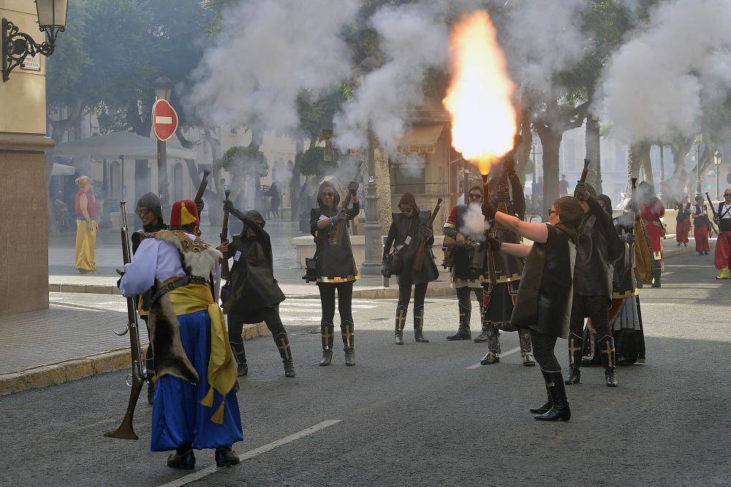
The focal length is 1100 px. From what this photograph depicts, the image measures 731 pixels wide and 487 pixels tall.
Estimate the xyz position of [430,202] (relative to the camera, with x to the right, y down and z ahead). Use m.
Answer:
(1.68, -1.07, 28.64)

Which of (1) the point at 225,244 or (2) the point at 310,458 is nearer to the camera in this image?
(2) the point at 310,458

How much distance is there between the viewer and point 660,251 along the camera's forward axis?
20.5m

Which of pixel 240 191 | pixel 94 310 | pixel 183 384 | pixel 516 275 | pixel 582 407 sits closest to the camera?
pixel 183 384

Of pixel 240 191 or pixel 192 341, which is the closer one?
pixel 192 341

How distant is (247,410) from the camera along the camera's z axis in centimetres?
864

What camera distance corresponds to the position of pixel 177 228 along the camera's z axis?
698 centimetres

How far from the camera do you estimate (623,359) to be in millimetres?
10609

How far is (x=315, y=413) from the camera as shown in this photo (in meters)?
8.44

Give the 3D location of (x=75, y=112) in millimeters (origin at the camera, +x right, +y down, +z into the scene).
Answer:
(-11565, -5235, 43938)

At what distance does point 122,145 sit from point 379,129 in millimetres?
15199

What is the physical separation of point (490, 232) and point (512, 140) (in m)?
2.91

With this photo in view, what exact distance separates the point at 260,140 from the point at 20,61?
30.8 m

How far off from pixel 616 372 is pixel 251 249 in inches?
142

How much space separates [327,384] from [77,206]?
13.3 meters

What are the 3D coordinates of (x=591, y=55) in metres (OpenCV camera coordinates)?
(4.92, -4.11, 24.05)

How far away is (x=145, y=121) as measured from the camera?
48625 millimetres

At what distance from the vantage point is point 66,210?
4497 cm

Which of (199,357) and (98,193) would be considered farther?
(98,193)

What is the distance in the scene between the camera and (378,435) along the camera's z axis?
7574 millimetres

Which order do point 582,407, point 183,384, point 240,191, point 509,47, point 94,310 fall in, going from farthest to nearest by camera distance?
point 240,191 → point 509,47 → point 94,310 → point 582,407 → point 183,384

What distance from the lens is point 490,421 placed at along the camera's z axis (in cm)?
802

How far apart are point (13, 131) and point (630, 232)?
814 centimetres
